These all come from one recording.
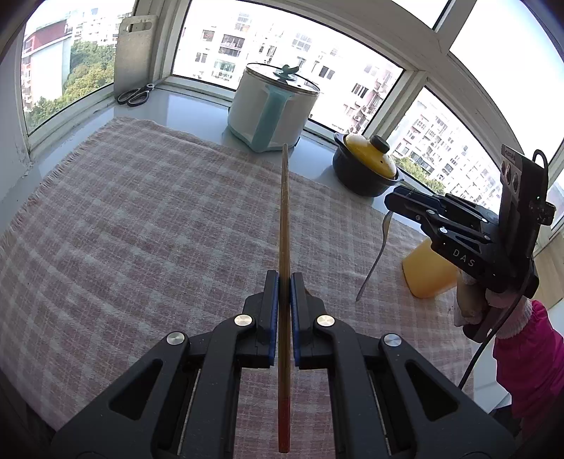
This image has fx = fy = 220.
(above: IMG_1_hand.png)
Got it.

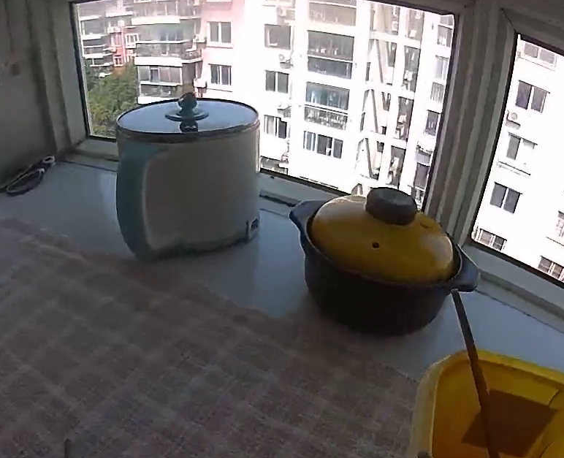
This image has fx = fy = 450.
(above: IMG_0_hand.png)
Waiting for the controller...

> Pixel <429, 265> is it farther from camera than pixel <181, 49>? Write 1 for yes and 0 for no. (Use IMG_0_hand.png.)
0
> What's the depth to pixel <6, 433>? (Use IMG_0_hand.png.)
Approximately 28.7 centimeters.
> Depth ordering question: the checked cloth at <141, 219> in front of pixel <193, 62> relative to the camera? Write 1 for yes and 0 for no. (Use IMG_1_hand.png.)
1
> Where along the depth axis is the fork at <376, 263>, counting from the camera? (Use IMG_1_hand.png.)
Approximately 34.8 centimeters.
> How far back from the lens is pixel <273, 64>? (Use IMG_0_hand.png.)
Approximately 61.2 centimeters.
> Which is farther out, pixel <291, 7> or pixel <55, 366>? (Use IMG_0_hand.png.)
Pixel <291, 7>.
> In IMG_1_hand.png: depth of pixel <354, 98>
Approximately 51.9 centimeters.
